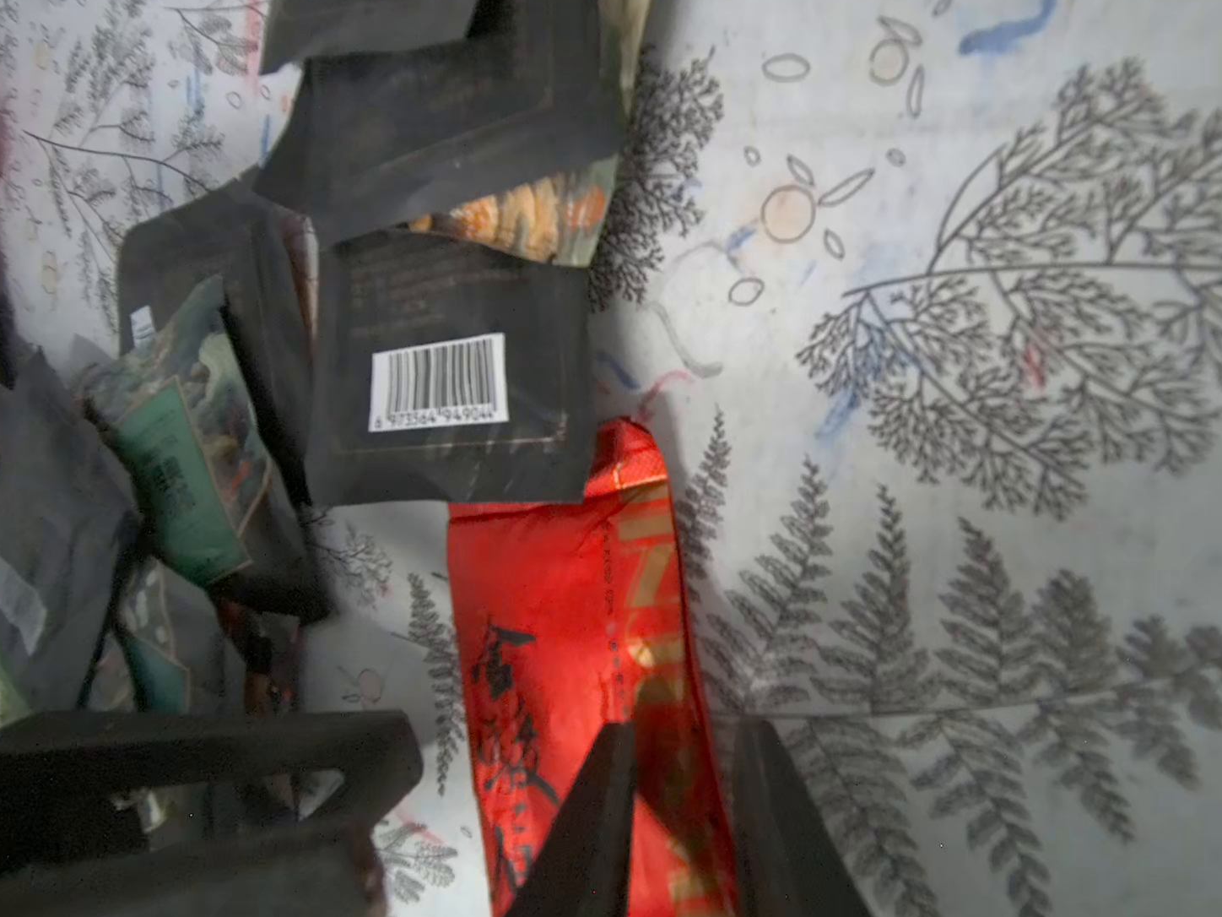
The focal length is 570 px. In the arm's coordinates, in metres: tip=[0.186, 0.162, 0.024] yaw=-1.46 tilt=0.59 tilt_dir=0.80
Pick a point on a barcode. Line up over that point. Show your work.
Barcode: pixel (451, 378)
Where the gripper would land: (696, 738)
Error right in the image: about -0.052 m
Error up in the image: about 0.059 m
Image right, in the arm's axes = (cos(yaw), sin(yaw)) = (cos(-1.46), sin(-1.46)) = (0.111, -0.994)
Image up, in the arm's axes = (-sin(yaw), cos(yaw)) = (0.994, 0.111)
Move = error right * image right + error up * image up = -0.052 * (0.111, -0.994) + 0.059 * (0.994, 0.111) = (0.053, 0.058) m
Goal = tip + move = (0.186, 0.162) + (0.053, 0.058) = (0.239, 0.220) m
Distance to move = sqrt(0.053^2 + 0.058^2) = 0.079 m
Already lined up (within 0.02 m)? 0.079 >= 0.02, so no
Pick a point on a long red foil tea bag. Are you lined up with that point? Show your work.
Long red foil tea bag: pixel (574, 622)
Where the gripper would land: (696, 738)
Error right in the image: about -0.023 m
Error up in the image: about 0.017 m
Image right, in the arm's axes = (cos(yaw), sin(yaw)) = (cos(-1.46), sin(-1.46)) = (0.111, -0.994)
Image up, in the arm's axes = (-sin(yaw), cos(yaw)) = (0.994, 0.111)
Move = error right * image right + error up * image up = -0.023 * (0.111, -0.994) + 0.017 * (0.994, 0.111) = (0.014, 0.025) m
Goal = tip + move = (0.186, 0.162) + (0.014, 0.025) = (0.200, 0.187) m
Distance to move = sqrt(0.014^2 + 0.025^2) = 0.029 m
Lined up (within 0.02 m)? 0.029 >= 0.02, so no
